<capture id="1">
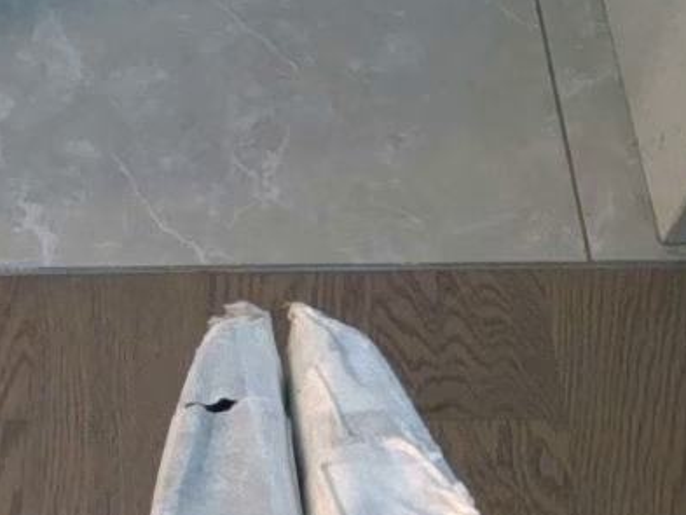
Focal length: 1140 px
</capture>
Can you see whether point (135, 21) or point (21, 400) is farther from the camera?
Point (135, 21)
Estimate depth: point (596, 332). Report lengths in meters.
0.880m
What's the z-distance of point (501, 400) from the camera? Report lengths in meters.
0.837m
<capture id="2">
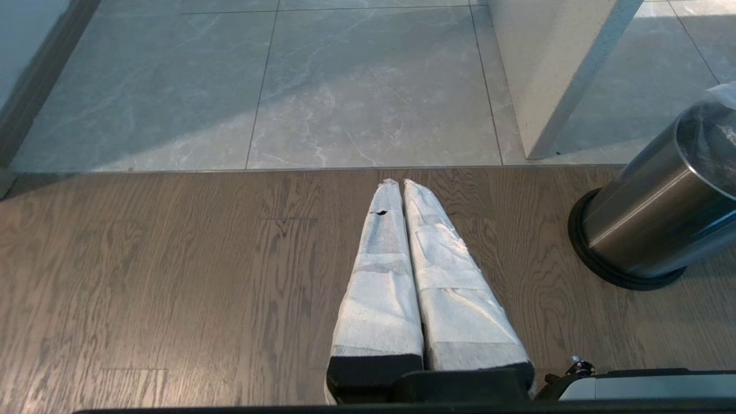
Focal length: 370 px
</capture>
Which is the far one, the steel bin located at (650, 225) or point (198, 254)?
Point (198, 254)
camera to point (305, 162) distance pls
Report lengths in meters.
0.892m
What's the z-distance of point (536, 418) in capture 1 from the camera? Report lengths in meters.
0.831m
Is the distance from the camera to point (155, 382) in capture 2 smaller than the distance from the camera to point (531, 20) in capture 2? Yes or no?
Yes
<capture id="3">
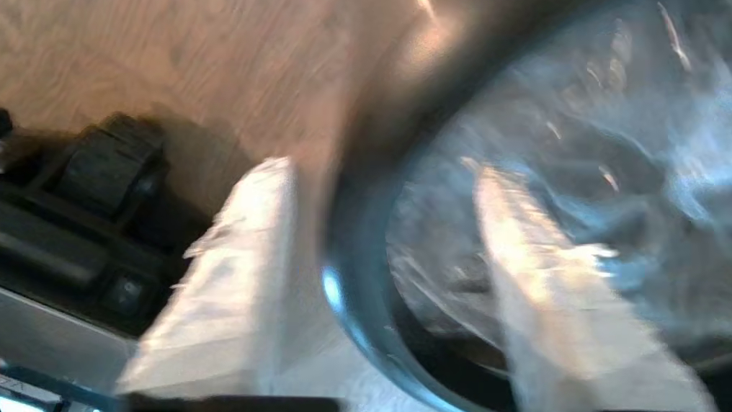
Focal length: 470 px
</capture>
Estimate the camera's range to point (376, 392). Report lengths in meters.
0.746m
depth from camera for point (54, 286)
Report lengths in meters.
0.314m
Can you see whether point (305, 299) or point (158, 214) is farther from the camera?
Point (305, 299)
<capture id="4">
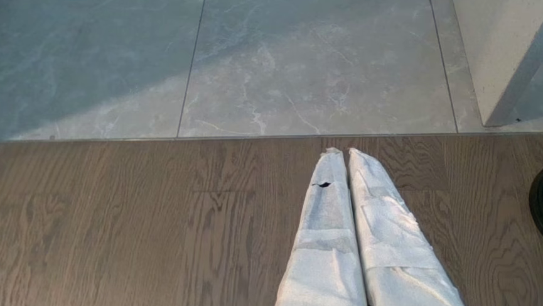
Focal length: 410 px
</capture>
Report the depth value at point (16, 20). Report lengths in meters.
1.179m
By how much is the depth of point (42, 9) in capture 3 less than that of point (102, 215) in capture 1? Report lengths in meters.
0.483m
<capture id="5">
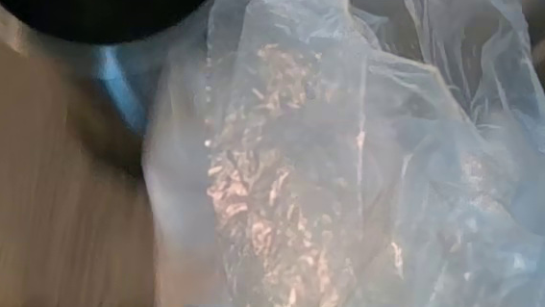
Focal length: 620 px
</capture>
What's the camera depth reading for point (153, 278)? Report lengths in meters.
0.688m
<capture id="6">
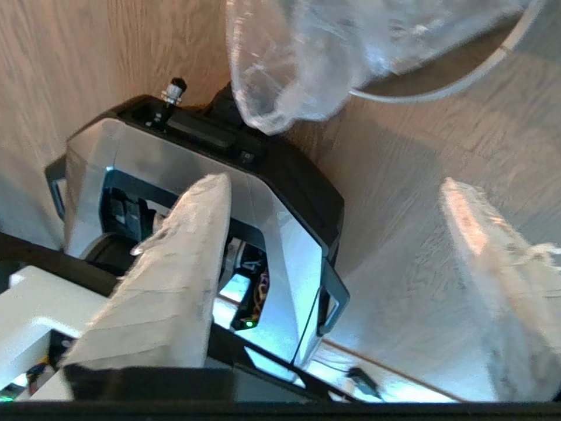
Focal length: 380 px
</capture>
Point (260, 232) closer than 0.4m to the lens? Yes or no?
No
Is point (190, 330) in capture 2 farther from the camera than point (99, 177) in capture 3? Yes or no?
Yes
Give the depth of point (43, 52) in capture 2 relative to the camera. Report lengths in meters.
1.020m
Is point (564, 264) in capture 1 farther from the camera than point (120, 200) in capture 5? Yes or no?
Yes
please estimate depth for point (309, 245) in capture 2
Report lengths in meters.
0.791m
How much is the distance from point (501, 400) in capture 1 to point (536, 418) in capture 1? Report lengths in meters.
0.027m
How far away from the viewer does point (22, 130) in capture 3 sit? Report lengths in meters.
0.494m
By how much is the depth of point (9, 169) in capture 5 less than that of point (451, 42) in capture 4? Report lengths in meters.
0.269m
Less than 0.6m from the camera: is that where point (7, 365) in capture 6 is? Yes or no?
Yes
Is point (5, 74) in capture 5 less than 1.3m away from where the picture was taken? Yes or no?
Yes
